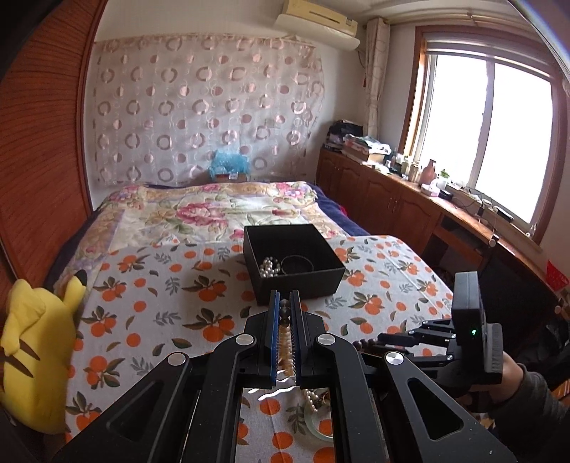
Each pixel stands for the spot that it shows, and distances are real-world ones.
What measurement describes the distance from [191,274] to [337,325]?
235mm

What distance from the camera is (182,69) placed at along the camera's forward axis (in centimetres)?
129.2

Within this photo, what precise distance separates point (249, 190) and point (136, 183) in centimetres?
124.4

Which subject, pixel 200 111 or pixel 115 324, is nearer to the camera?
pixel 115 324

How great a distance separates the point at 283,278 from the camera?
277mm

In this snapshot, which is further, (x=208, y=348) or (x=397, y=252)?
(x=397, y=252)

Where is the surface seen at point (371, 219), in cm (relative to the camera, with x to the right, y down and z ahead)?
(71.8, -18.6, 170.7)

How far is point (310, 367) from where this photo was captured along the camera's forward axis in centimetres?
6.8

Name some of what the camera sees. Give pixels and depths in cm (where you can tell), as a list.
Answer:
- black box (292, 260): 37.9 cm
- yellow plush toy (36, 356)

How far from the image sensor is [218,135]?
1.806 m

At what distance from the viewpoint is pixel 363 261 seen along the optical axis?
0.425 metres

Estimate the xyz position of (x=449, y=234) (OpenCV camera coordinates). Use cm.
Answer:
(101.3, -5.1, 107.5)

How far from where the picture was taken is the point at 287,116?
1.891 meters

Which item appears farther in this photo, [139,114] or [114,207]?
[139,114]

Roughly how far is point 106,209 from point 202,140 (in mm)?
1171

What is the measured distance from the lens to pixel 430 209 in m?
1.182

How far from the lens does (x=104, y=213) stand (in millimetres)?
861

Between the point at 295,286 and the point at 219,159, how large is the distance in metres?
1.935
